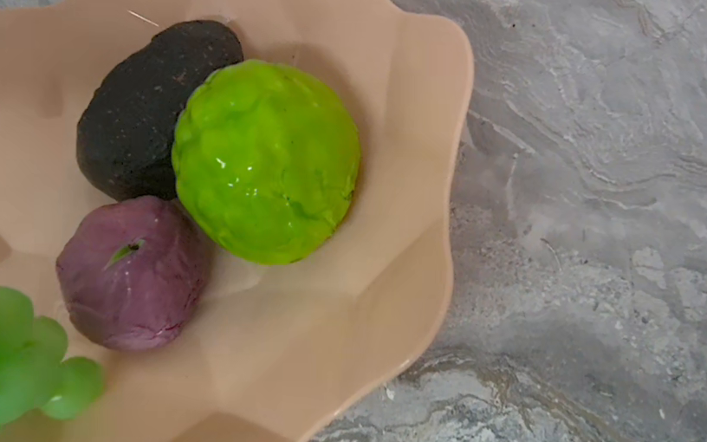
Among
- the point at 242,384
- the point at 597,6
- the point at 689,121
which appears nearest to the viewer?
the point at 242,384

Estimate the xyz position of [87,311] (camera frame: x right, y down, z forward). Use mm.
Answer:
(-101, 32, 222)

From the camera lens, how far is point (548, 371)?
23.5cm

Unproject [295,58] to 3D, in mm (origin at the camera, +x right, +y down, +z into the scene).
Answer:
(-29, -75, 283)

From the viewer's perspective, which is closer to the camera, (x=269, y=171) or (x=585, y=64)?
(x=269, y=171)

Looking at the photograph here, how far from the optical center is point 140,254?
0.715ft

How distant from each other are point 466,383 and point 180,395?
11.4cm

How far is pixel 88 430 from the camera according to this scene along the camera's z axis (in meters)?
0.22

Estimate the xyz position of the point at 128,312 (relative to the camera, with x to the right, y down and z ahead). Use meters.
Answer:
(-0.085, 0.032, 0.221)

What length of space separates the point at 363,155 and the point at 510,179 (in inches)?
2.69

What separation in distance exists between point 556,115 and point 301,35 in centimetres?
12.7

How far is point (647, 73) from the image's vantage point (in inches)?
10.64

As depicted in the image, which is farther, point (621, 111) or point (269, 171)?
point (621, 111)

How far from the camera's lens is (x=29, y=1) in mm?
363

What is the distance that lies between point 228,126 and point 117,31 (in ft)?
0.41

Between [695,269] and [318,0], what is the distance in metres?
0.20

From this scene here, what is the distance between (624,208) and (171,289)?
0.19 meters

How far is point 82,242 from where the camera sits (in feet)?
0.74

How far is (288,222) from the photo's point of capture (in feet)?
0.72

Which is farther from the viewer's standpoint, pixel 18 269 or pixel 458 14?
pixel 458 14

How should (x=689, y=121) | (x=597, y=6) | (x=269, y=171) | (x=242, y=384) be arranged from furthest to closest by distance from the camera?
(x=597, y=6) → (x=689, y=121) → (x=242, y=384) → (x=269, y=171)

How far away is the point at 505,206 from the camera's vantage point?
0.856 ft

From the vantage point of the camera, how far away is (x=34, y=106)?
0.28m
